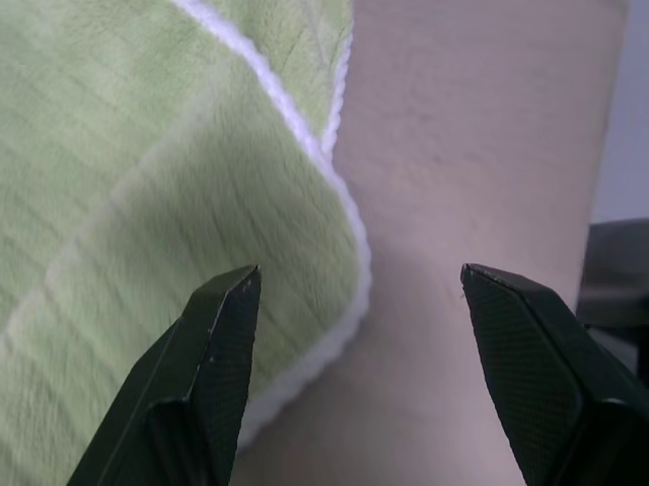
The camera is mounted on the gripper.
In camera coordinates, the spot at (29, 366) has a depth of 4.5in.
The camera is separated from the spot at (88, 403) by 4.4in.
The difference in camera distance, the spot at (60, 168) minus the spot at (63, 323), is 1.1in.
The spot at (555, 319) is at a depth of 2.7in.
